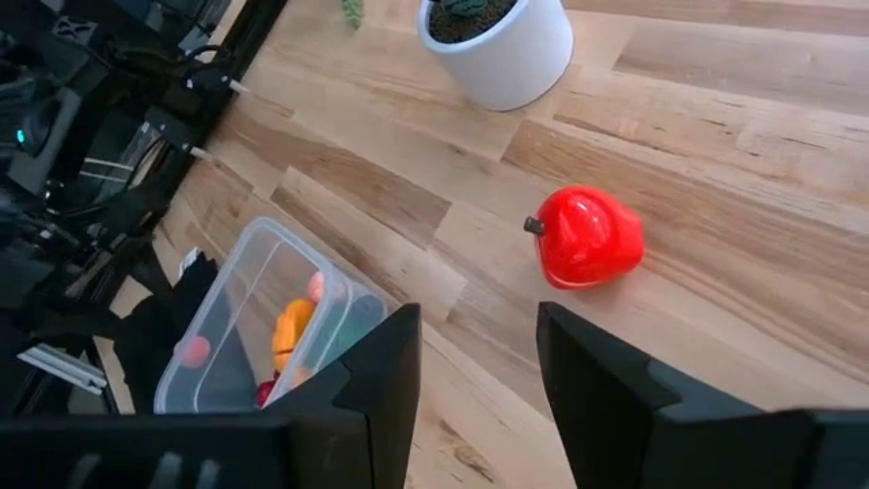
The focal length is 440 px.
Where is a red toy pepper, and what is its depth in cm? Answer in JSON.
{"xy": [587, 228], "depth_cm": 23.2}
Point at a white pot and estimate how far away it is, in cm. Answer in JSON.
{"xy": [508, 63], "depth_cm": 29.9}
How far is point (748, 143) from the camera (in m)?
0.25
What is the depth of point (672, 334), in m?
0.24
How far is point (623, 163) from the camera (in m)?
0.28
